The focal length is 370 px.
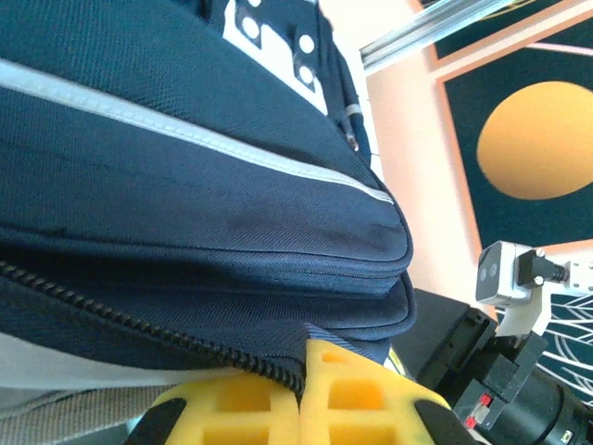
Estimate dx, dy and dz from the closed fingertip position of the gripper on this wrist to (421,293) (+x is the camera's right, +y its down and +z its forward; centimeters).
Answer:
(8.2, 1.1, 14.7)

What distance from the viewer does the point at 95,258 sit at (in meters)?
0.082

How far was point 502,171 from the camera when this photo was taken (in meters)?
0.585

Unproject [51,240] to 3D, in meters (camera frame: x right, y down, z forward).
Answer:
(-0.051, 0.003, 0.077)

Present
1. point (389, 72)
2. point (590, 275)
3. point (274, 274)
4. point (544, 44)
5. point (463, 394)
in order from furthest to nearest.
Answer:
point (389, 72), point (544, 44), point (590, 275), point (463, 394), point (274, 274)

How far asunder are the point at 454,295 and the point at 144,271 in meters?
0.622

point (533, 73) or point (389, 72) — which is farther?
point (389, 72)

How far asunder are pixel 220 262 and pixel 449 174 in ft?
2.006

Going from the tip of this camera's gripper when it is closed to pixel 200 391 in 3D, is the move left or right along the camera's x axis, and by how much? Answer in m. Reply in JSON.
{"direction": "left", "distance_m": 0.019}

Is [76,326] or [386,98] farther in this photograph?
[386,98]

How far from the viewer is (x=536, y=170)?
0.557 m

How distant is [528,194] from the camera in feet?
1.845

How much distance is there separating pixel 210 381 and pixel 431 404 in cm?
4.0

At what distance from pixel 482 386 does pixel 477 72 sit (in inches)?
22.59

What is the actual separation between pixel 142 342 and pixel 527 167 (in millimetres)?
643

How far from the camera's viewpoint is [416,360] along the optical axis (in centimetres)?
22.8

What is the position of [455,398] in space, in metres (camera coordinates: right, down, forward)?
(0.091, 0.098, 0.205)

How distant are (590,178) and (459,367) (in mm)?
463

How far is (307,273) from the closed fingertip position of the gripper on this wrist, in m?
0.032

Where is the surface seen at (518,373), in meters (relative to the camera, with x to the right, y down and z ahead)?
(0.122, 0.081, 0.198)

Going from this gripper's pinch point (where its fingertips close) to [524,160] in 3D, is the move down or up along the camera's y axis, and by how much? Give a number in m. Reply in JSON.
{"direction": "up", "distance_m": 0.134}

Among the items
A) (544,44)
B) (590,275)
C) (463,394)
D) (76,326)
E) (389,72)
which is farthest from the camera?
(389,72)

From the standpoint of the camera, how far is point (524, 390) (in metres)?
0.214

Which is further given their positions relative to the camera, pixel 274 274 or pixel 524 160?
pixel 524 160

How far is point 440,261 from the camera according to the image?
2.072 feet

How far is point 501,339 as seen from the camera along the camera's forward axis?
0.736 ft

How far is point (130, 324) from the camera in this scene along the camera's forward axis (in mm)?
63
